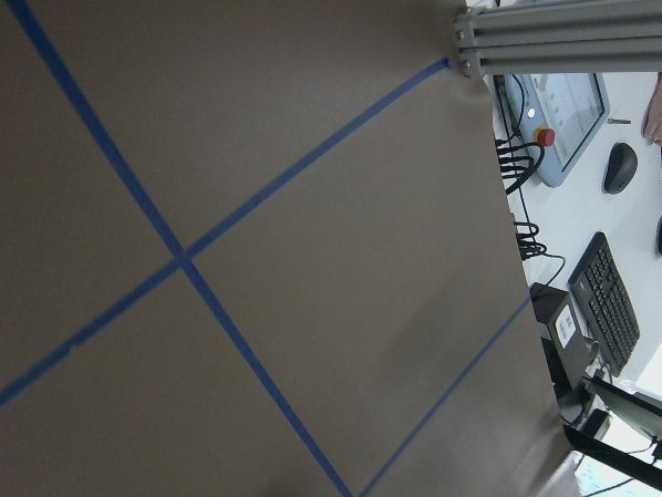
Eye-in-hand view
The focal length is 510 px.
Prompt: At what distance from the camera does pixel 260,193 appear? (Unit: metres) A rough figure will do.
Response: About 0.46 metres

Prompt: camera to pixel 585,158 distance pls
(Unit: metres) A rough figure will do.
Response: About 1.00 metres

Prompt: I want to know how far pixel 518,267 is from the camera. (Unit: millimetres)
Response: About 749 millimetres

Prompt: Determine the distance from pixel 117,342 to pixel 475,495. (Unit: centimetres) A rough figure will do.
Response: About 65 centimetres

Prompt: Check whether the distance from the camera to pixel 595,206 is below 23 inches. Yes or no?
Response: No

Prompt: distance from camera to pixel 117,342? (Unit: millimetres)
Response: About 410 millimetres

